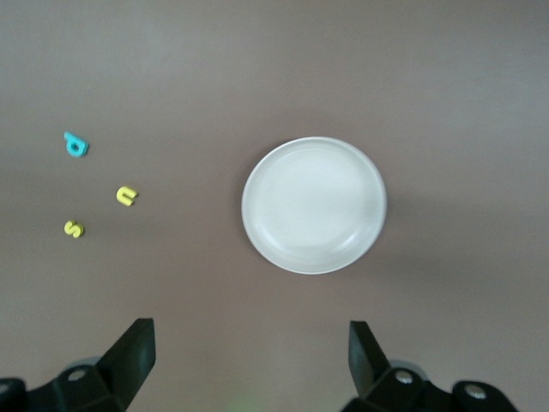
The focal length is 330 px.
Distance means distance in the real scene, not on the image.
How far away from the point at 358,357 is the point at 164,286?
1.488 ft

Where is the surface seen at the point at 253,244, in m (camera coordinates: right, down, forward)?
(-0.034, 0.053, 0.483)

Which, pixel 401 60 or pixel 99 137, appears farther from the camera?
pixel 99 137

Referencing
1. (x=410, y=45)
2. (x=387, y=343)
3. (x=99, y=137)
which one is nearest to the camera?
(x=410, y=45)

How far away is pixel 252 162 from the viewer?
0.47 m

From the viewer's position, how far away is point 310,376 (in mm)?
562

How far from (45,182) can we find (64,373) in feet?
1.57

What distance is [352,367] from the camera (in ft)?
0.46

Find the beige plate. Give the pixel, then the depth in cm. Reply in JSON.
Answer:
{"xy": [315, 203], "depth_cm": 47.9}

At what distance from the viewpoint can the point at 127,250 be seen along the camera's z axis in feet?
1.68

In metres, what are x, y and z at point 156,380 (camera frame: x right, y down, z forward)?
(-0.210, 0.304, 0.577)

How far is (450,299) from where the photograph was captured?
51.6cm

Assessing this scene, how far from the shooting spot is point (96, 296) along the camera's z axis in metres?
0.54

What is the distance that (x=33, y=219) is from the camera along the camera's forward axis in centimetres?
50.3

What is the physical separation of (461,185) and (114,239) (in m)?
0.52

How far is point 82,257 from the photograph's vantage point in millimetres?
518

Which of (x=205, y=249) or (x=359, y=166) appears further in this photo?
(x=205, y=249)

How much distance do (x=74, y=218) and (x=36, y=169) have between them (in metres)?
0.09
